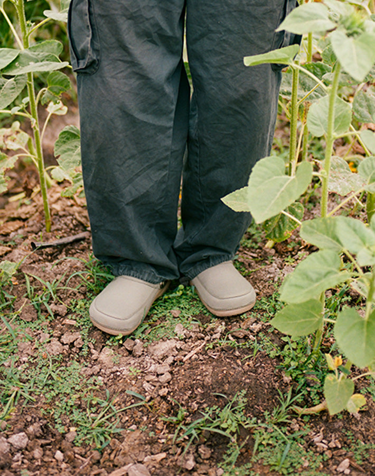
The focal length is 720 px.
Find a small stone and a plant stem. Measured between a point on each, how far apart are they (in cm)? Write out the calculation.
Small stone: pixel (162, 349), depth ~ 127.6 cm
Plant stem: pixel (329, 140), depth ~ 101.8 cm
Offset across the image ~ 41.6 cm
Depth offset = 127.6 - 101.8 = 25.8 cm
Straight-line distance = sqrt(offset across the image**2 + depth offset**2) = sqrt(41.6**2 + 25.8**2) = 49.0 cm
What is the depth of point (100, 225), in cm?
129.7
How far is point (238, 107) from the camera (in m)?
1.215
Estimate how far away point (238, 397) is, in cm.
116.5
